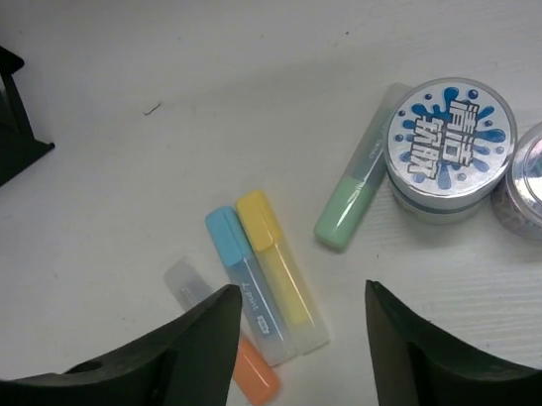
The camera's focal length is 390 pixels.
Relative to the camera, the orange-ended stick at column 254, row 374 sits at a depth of 256 mm.
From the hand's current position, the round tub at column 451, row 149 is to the right.
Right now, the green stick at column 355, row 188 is 120 mm from the gripper tips.
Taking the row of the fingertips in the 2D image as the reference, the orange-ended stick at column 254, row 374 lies below it.
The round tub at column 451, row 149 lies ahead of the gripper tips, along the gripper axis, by 74 mm.
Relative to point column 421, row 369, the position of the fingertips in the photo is higher.
